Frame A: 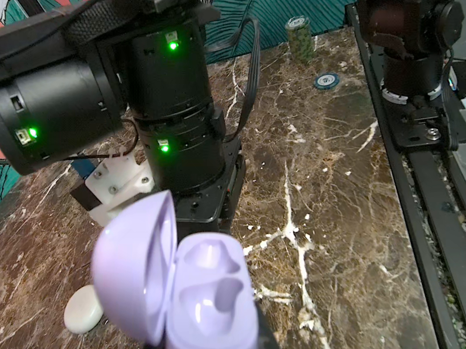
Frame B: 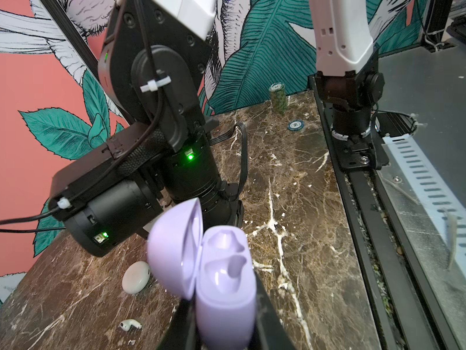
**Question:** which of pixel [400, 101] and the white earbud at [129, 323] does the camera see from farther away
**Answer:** pixel [400, 101]

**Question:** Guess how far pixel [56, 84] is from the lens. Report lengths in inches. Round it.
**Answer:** 24 inches

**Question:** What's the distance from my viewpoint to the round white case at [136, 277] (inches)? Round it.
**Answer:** 13 inches

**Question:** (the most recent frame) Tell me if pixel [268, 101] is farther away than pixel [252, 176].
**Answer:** yep

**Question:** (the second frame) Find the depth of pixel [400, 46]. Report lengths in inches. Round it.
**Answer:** 22 inches

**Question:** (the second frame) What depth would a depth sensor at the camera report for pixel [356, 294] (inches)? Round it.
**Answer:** 10 inches

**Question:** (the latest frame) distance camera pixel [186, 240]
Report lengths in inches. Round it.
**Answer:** 3 inches

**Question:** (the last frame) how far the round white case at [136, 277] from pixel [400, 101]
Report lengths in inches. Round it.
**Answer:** 24 inches

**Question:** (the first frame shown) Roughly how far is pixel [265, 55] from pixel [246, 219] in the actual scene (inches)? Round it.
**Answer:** 15 inches

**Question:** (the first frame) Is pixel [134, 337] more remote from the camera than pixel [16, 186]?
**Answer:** nope

